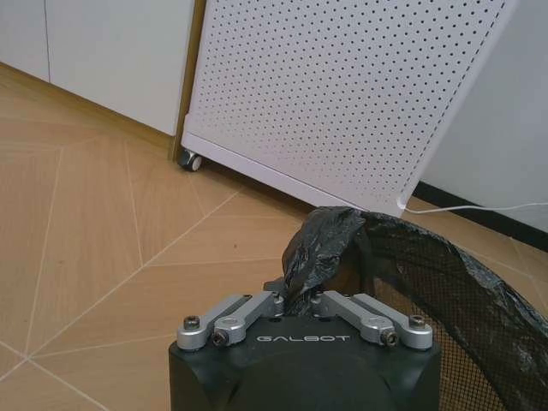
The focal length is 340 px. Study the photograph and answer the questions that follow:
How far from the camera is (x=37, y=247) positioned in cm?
52.9

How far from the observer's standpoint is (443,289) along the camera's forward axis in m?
0.25

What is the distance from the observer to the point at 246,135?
780 mm

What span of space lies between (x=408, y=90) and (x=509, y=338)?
0.51 m

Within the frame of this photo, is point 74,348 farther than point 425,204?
No

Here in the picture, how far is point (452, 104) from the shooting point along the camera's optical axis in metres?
0.61

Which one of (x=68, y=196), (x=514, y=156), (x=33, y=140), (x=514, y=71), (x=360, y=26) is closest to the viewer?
(x=360, y=26)

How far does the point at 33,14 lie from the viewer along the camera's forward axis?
2.754ft

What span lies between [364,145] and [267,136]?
0.703 feet

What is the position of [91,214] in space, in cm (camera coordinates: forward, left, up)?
(63.0, 34.6, -0.8)

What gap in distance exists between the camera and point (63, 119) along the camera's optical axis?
0.92 m

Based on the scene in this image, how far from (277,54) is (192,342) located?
65.9 centimetres

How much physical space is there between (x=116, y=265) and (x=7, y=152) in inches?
16.62

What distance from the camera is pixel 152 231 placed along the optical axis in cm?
64.1

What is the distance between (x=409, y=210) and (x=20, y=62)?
1208 mm

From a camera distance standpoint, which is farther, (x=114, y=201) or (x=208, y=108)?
(x=208, y=108)

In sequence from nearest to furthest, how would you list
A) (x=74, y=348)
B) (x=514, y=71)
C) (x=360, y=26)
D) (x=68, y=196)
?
1. (x=74, y=348)
2. (x=360, y=26)
3. (x=68, y=196)
4. (x=514, y=71)

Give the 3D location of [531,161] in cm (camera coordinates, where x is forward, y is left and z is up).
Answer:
(102.2, -78.3, 15.0)

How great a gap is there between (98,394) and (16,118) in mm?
795

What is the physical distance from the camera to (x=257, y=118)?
29.69 inches

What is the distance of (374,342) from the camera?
0.14 metres

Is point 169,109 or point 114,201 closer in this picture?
point 114,201

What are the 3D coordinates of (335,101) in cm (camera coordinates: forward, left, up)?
(67.8, -12.0, 21.9)
